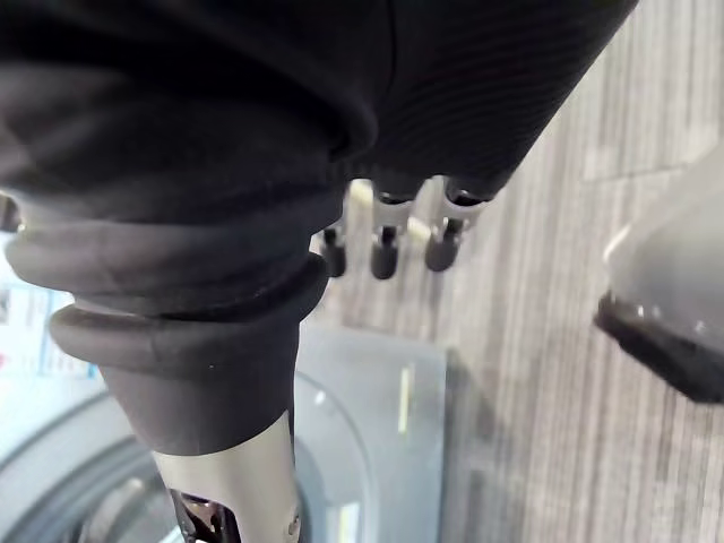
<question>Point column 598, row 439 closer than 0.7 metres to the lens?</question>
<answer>yes</answer>
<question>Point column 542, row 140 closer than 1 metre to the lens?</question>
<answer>yes</answer>
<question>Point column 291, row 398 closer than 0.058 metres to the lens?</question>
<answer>no</answer>
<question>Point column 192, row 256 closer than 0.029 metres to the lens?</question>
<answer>no</answer>
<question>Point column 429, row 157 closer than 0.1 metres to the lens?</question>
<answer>yes</answer>
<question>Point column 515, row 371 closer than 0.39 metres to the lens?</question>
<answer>no</answer>
